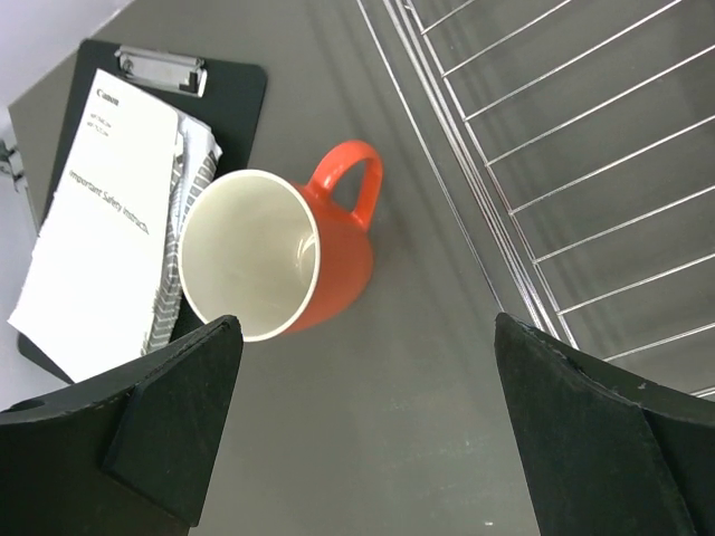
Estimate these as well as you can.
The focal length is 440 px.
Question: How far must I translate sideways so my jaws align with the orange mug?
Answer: 59 millimetres to the left.

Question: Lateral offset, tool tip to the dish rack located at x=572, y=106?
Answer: 118 millimetres to the right.

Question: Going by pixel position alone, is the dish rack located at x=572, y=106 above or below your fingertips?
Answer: Above.

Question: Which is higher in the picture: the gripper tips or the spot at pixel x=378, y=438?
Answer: The gripper tips.

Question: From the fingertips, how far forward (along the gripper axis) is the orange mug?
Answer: 110 millimetres.

